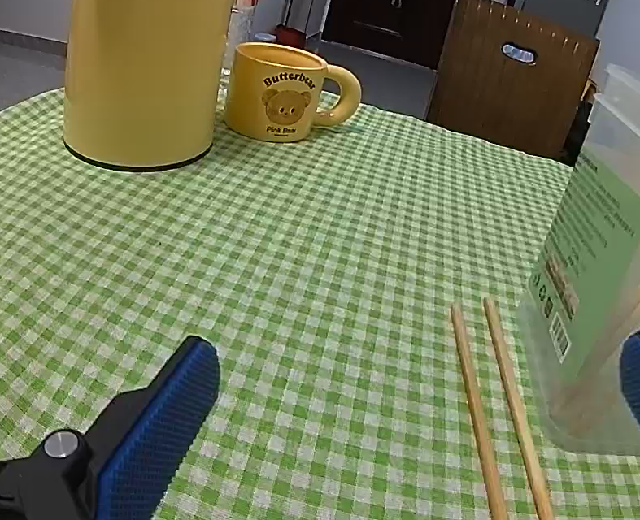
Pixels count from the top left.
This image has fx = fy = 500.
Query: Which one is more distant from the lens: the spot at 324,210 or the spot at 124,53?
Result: The spot at 324,210.
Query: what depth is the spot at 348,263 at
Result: 34.2 centimetres.
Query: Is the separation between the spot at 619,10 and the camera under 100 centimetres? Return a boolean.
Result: False
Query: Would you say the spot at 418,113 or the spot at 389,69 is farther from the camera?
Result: The spot at 389,69.
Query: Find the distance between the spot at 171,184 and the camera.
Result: 37.9 centimetres.
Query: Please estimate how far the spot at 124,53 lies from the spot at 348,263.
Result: 22.5 centimetres.
